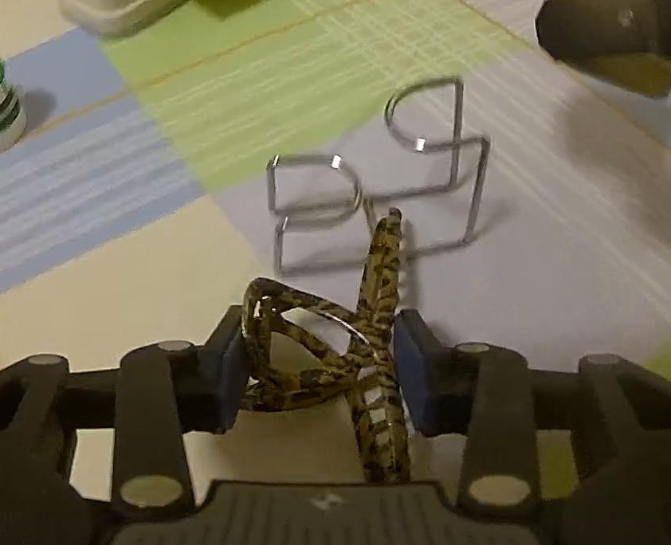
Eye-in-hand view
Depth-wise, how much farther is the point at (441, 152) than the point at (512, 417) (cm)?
~15.0 cm
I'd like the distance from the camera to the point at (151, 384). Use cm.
~9.0 cm
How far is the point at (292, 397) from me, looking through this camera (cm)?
~15.3 cm
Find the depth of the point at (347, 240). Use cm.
~20.9 cm
